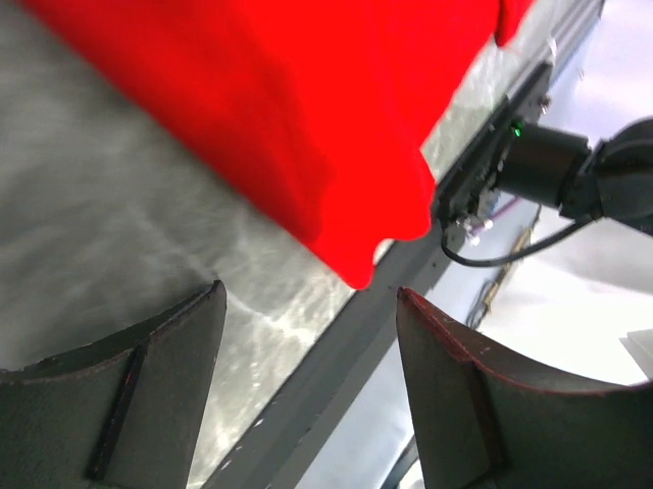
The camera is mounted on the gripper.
Operator: Does the hand's line of travel pass the red cloth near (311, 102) at a distance of 30mm or less?
Robot: No.
Operator: Would the red cloth remain out ahead of the end effector after it moves 100mm forward?
Robot: No.
